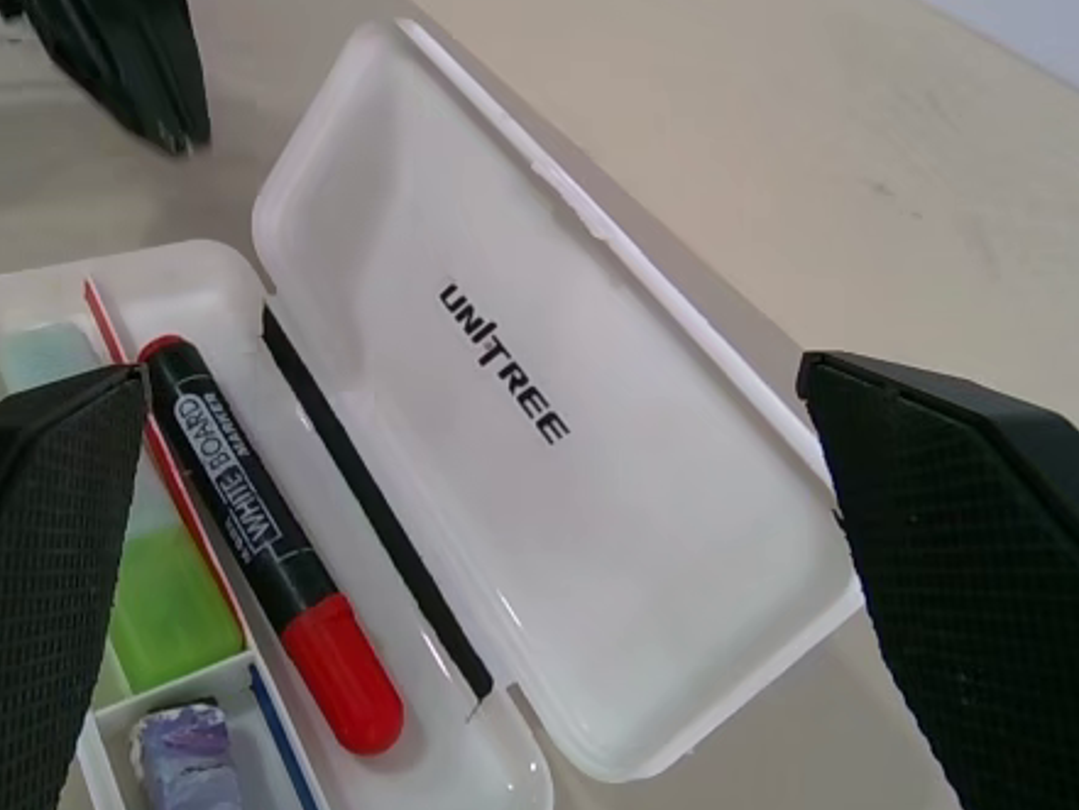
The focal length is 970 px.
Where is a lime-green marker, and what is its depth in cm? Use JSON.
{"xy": [174, 603], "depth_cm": 20.6}
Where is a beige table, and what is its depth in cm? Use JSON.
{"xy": [904, 96], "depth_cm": 50.2}
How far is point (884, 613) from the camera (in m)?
0.086
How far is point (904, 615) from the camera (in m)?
0.082
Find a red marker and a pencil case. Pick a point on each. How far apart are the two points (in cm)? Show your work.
Red marker: at (263, 546), depth ≈ 22.4 cm
Pencil case: at (439, 534), depth ≈ 23.5 cm
Gap in the image plane ≈ 4.1 cm
Depth gap = 23.5 − 22.4 = 1.1 cm
Distance = √(gap in the image plane² + depth gap²) = √(4.1² + 1.1²) = 4.2 cm
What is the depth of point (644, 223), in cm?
37.7
